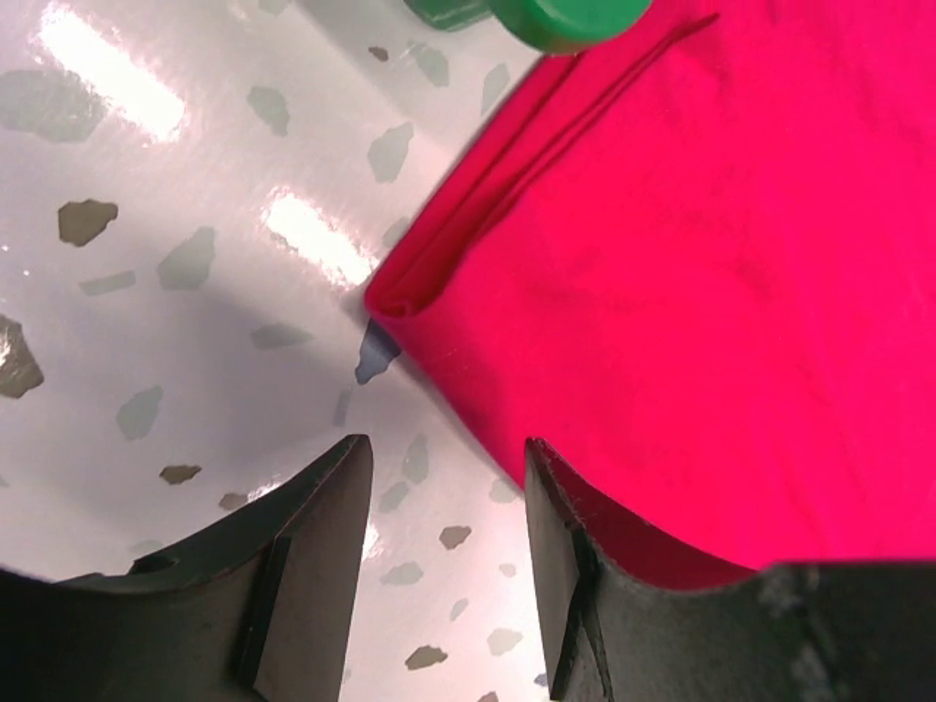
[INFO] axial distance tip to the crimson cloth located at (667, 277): 7.5 cm
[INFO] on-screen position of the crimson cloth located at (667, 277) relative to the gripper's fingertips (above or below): Above
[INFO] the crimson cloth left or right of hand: Right
